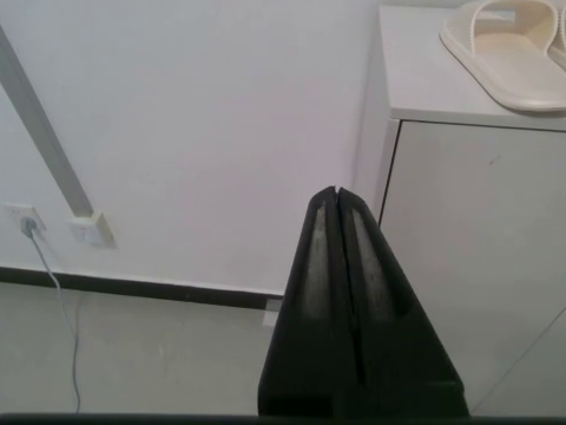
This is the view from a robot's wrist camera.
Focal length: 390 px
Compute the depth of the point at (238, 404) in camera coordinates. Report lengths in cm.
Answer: About 65.8 centimeters.
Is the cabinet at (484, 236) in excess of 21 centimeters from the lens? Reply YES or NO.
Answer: YES.
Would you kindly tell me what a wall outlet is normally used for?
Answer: A wall outlet is normally used to supply electricity to plugged-in devices.
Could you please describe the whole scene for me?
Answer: The view shows a plain indoor area with a white wall, a dark baseboard and a pale grey floor. A white cabinet stands on the right with cream footwear on top, while a cord is plugged into a wall outlet on the left. The dark gripper fingers reach up from the bottom of the view.
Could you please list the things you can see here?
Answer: I can see a white cabinet, cream slippers, a wall outlet with a plugged-in cord, a white wall, a dark baseboard, a grey floor and the black gripper.
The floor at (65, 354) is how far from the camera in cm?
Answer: The depth is 72.7 centimeters.
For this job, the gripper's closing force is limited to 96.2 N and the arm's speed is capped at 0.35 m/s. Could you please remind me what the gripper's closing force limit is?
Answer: The gripper's closing force is limited to 96.2 N.
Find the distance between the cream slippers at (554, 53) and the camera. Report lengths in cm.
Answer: 23.7 centimeters or so.
